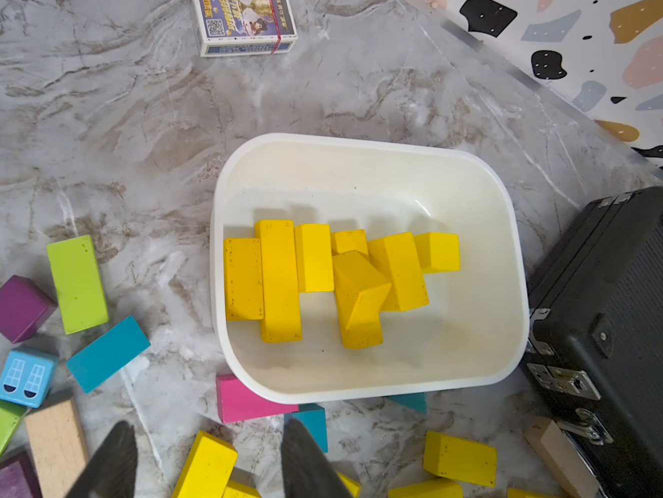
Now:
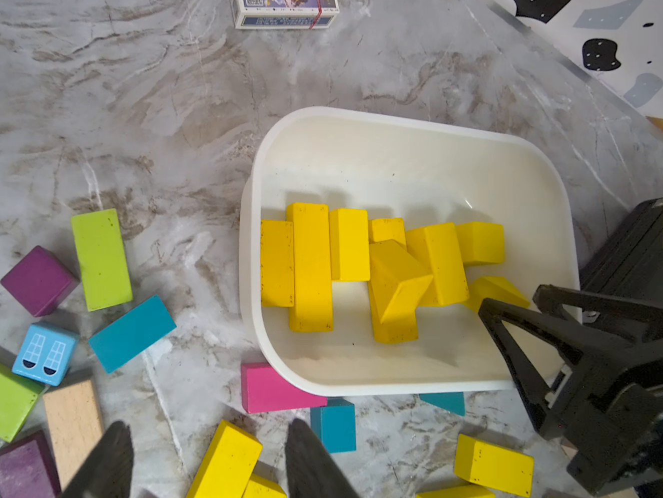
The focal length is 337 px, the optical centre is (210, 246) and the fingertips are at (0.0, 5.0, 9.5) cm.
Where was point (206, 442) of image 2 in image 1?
[184, 452]
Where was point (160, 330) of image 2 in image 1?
[136, 349]
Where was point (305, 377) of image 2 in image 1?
[271, 387]
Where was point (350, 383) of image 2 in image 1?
[318, 389]
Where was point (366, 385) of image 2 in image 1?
[333, 390]
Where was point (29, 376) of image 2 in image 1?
[10, 400]
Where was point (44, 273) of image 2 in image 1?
[22, 300]
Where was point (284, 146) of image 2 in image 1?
[246, 169]
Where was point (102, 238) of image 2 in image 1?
[77, 264]
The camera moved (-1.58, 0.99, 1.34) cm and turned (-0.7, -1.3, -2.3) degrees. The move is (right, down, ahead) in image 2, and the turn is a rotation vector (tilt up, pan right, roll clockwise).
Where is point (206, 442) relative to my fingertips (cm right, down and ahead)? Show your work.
Same point in image 1: (184, 452)
Lens distortion: small
Corrected for the turn = (184, 452) rotated by (0.7, 1.3, 2.3) degrees = (184, 445)
Disparity in x = 184 - 206 = -22 px
Pixels from centre = 184 - 210 = -26 px
Depth = (focal length * move right - pixels from centre * move ahead) / disparity = (337 * (-1.58) - (-26) * 1.34) / (-22) = (-532.46 - (-34.84)) / (-22) = -497.62 / (-22) = 22.6 cm
Right of the camera ~ -0.3 cm
Down from the camera ~ 12.3 cm
From the fingertips = (right, down, depth) - fingertips = (-0.3, 12.3, 22.6) - (0.0, 5.0, 9.5) = (-0.3, 7.3, 13.1) cm
Would the fingertips close on that exact spot? no
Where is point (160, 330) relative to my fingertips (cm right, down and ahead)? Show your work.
Same point in image 1: (136, 349)
Lens distortion: small
Corrected for the turn = (136, 349) rotated by (0.7, 1.3, 2.3) degrees = (140, 341)
Disparity in x = 140 - 160 = -20 px
Pixels from centre = 140 - 210 = -70 px
Depth = (focal length * move right - pixels from centre * move ahead) / disparity = (337 * (-1.58) - (-70) * 1.34) / (-20) = (-532.46 - (-93.8)) / (-20) = -438.66 / (-20) = 21.9 cm
Right of the camera ~ -3.2 cm
Down from the camera ~ 5.1 cm
From the fingertips = (right, down, depth) - fingertips = (-3.2, 5.1, 21.9) - (0.0, 5.0, 9.5) = (-3.2, 0.1, 12.4) cm
Would the fingertips close on that exact spot? no
